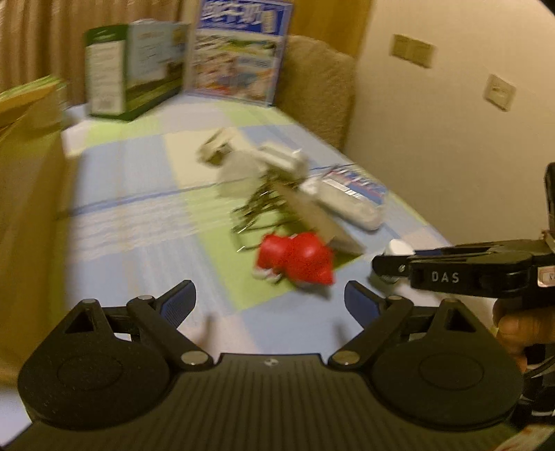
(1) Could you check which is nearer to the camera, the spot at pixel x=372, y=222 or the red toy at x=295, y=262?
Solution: The red toy at x=295, y=262
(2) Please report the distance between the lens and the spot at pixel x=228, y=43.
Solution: 50.7 cm
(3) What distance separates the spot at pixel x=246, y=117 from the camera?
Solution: 52.3 cm
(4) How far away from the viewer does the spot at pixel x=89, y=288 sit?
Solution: 17.5 cm
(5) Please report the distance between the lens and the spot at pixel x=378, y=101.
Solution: 82.3 cm
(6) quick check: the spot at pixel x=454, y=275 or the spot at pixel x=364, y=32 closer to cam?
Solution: The spot at pixel x=454, y=275
